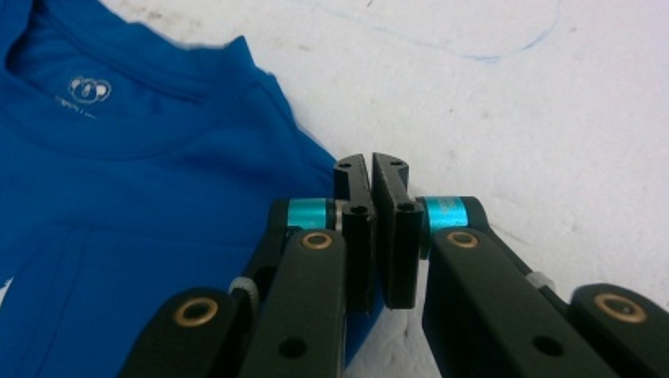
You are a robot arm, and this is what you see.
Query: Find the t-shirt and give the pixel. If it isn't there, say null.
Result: <133, 195>
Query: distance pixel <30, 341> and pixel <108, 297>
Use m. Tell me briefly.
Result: Somewhere around 0.022m.
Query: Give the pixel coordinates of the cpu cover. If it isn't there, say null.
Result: null
